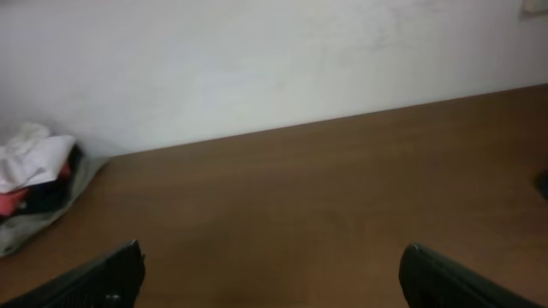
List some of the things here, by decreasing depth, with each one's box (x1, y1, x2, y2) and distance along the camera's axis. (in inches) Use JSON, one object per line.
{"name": "white cloth", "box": [0, 123, 75, 193], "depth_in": 22.5}
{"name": "black cloth", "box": [12, 145, 83, 216], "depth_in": 22.0}
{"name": "gray cloth", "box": [0, 157, 108, 257], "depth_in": 19.7}
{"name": "black object", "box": [536, 172, 548, 200], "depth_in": 14.1}

